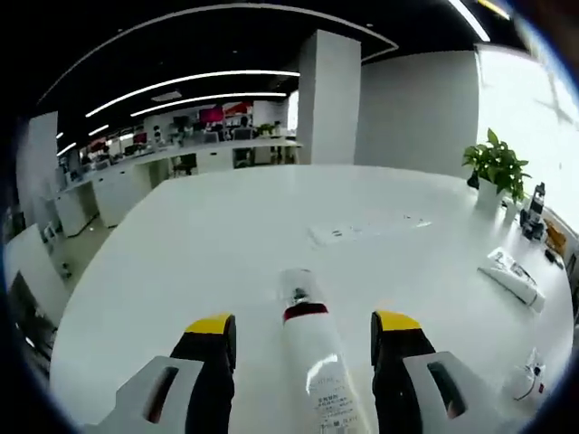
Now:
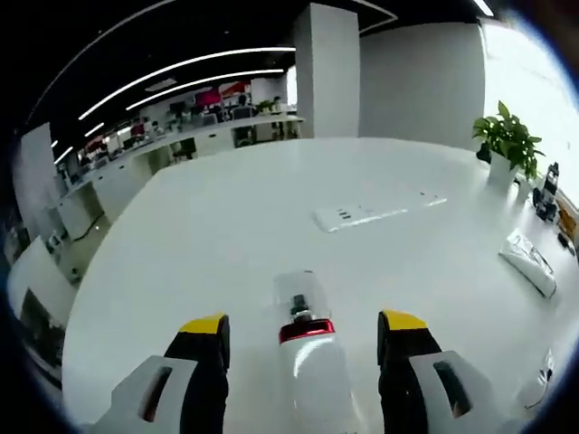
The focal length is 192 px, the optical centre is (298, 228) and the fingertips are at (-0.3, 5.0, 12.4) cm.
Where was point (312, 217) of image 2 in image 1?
[308, 234]
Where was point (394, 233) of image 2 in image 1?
[384, 249]
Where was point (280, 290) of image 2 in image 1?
[283, 286]
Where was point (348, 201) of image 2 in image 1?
[342, 221]
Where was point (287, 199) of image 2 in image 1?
[285, 217]
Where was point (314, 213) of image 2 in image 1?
[310, 231]
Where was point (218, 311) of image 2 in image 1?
[223, 311]
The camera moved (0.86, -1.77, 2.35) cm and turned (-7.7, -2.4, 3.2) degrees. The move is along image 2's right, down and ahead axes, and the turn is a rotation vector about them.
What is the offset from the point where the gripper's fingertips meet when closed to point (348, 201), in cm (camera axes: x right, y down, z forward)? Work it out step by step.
In image 1: (342, 221)
Lens distortion: small
Without the rotation = (342, 221) rotated by (7.7, 2.4, -3.2) degrees = (350, 192)
Parallax in y = 192 - 201 = -9 px, too small to triangulate
Depth ~ 31.2 cm
Right of the camera ~ 8.4 cm
Down from the camera ~ -4.6 cm
Offset = (right, down, depth) - fingertips = (8.4, -4.6, 31.2) - (-0.3, 5.0, 12.4) = (8.7, -9.6, 18.8) cm
If I closed now, would that point be between the fingertips? no
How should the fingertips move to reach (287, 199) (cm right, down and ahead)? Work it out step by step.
In image 1: (285, 217)
Lens distortion: small
Without the rotation = (285, 217) rotated by (7.7, 2.4, -3.2) degrees = (292, 191)
Parallax in y = 191 - 199 = -8 px, too small to triangulate
Depth ~ 32.2 cm
Right of the camera ~ -2.0 cm
Down from the camera ~ -4.9 cm
Offset = (right, down, depth) - fingertips = (-2.0, -4.9, 32.2) - (-0.3, 5.0, 12.4) = (-1.7, -9.9, 19.8) cm
If I closed now, would that point be between the fingertips? no
